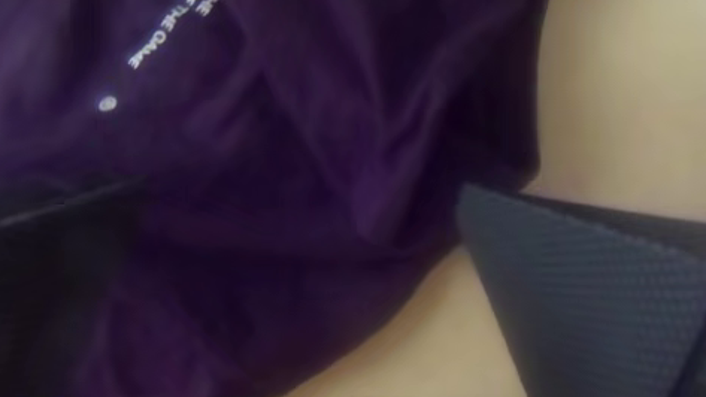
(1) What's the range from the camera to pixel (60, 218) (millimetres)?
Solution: About 69 millimetres from the camera.
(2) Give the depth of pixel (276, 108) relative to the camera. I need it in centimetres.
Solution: Looks like 22.6 centimetres.
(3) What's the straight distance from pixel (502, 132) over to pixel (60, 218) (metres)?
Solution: Close to 0.198 metres.
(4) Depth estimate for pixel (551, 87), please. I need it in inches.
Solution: Maybe 10.0 inches.
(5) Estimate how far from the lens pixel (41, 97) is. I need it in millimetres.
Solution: The depth is 230 millimetres.
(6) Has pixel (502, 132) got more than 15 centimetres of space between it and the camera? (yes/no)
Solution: yes
